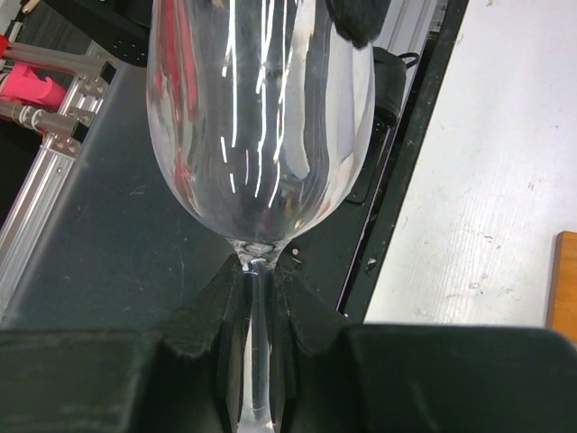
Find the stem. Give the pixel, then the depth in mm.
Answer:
[258, 298], 116 mm

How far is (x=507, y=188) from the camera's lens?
0.50 m

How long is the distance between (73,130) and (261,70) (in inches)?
26.60

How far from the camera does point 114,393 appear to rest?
3.0 cm

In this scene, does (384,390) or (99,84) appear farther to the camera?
(99,84)

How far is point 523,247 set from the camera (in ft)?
1.58

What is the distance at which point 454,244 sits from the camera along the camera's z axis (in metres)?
0.50

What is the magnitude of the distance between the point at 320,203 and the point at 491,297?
442mm

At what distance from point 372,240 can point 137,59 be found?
0.36m

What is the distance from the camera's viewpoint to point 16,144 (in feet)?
2.65

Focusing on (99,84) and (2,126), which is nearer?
(99,84)

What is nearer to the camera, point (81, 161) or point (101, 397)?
point (101, 397)

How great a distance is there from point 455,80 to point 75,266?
635 millimetres

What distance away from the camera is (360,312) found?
0.51m

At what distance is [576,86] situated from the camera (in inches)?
20.37

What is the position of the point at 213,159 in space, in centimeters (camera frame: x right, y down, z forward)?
(-2.0, -1.5, 10.2)

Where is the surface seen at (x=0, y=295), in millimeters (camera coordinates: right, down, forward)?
(-486, 133, 626)

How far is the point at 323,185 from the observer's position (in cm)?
11.0
